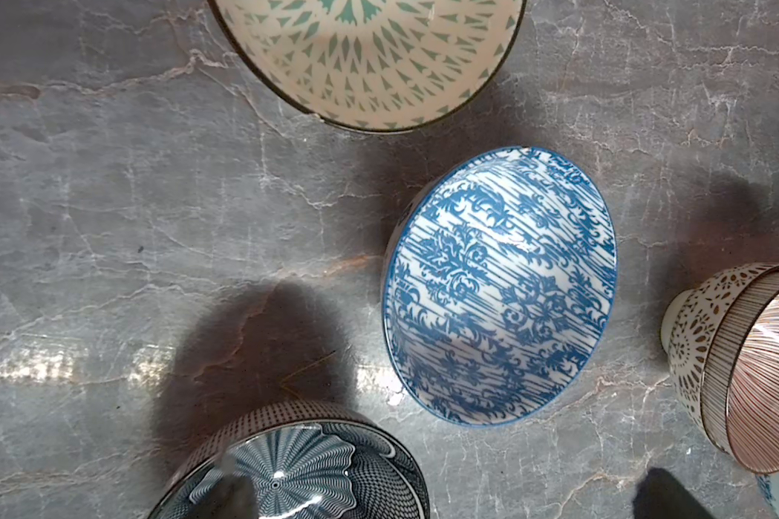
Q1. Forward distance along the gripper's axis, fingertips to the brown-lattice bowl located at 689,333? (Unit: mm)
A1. ~168 millimeters.

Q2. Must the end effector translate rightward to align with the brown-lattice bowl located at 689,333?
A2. Yes.

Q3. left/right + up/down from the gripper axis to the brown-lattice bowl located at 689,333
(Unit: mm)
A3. 143 millimeters right, then 101 millimeters down.

